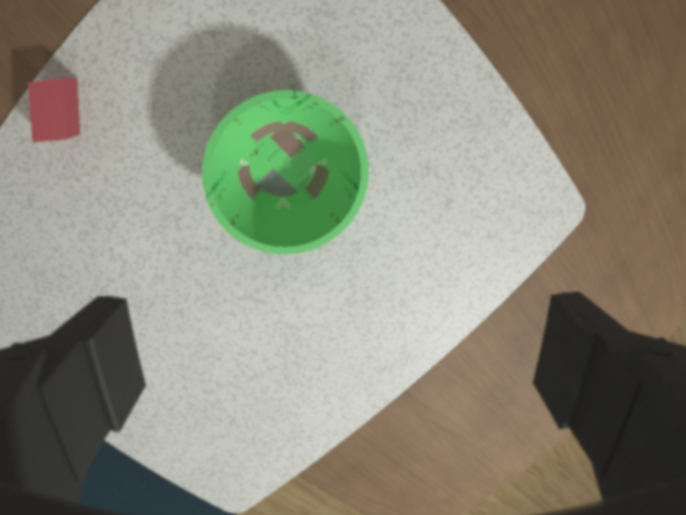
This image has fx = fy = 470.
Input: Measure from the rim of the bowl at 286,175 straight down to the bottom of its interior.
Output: 0.04 m
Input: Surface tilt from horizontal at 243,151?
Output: 56 degrees
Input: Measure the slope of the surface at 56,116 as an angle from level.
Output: 1 degree
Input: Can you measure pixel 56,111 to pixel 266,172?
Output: 0.14 m
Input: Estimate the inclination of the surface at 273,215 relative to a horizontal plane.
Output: 57 degrees
